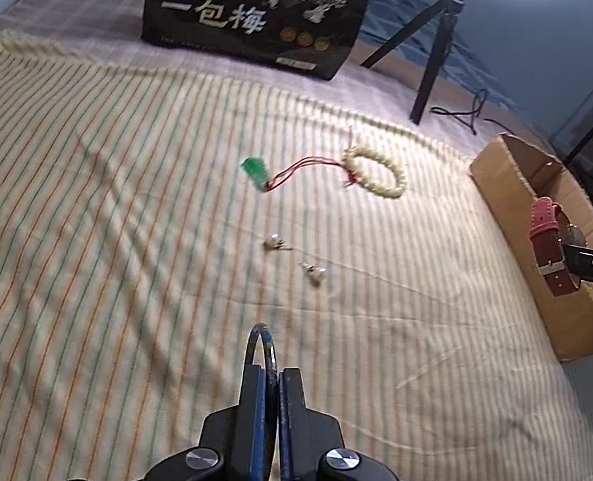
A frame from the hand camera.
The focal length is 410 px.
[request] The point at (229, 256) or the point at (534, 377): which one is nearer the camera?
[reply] point at (229, 256)
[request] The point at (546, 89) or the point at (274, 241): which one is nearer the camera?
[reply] point at (274, 241)
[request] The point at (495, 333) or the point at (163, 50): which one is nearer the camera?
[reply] point at (495, 333)
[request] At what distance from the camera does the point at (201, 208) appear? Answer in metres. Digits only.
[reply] 0.264
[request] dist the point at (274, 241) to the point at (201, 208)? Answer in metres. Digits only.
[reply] 0.053
